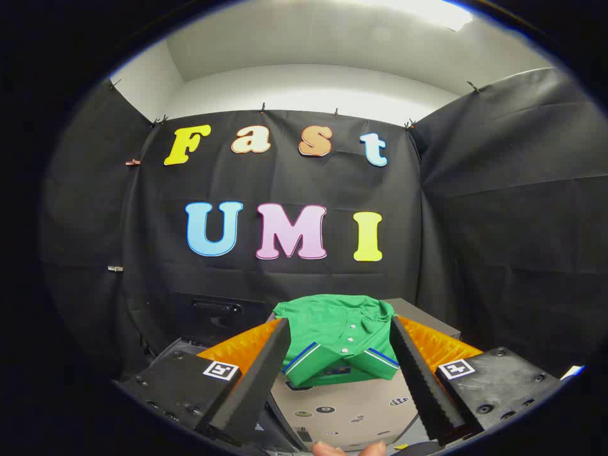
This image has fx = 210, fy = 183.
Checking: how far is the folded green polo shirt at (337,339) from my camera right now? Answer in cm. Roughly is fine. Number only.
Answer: 28
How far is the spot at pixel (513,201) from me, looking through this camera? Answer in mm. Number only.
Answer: 443
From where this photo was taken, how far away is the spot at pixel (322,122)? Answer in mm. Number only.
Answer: 1167
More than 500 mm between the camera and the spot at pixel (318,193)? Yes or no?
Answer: yes
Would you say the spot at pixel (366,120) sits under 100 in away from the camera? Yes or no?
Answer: yes
